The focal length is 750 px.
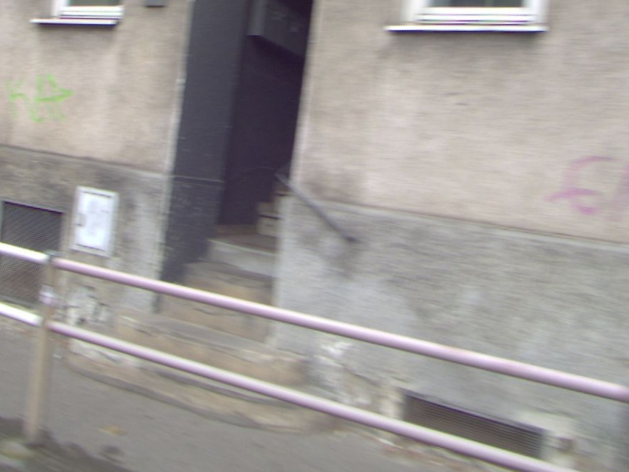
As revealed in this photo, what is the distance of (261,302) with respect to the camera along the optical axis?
16.7ft

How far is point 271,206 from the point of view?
6.84m

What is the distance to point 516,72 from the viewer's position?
402cm

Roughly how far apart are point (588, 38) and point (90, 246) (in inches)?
138

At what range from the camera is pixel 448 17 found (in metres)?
4.38

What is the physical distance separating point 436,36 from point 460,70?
0.24m

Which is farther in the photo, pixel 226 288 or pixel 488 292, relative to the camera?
pixel 226 288

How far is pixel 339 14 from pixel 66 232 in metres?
2.51

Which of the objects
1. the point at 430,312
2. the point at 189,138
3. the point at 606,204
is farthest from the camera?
the point at 189,138

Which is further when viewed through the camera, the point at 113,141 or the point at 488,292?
the point at 113,141

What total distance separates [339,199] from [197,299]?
4.33 ft

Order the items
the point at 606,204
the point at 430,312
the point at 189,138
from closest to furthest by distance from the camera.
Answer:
the point at 606,204 → the point at 430,312 → the point at 189,138

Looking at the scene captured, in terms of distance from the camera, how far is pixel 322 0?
4528 mm

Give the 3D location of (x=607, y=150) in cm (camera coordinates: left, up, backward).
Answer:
(-146, 42, -386)

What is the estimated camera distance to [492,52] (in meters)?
4.09

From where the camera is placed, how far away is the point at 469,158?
414 cm

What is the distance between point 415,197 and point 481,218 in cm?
38

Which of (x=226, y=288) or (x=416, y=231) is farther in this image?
(x=226, y=288)

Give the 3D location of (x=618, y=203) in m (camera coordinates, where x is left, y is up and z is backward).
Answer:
(-1.50, 0.16, -3.84)

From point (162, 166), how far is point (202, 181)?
1.27 ft

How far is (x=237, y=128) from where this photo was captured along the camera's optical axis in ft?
19.9

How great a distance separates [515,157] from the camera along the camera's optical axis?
4065 mm

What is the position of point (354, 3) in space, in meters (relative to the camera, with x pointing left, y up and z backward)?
(-0.24, 1.35, -4.45)
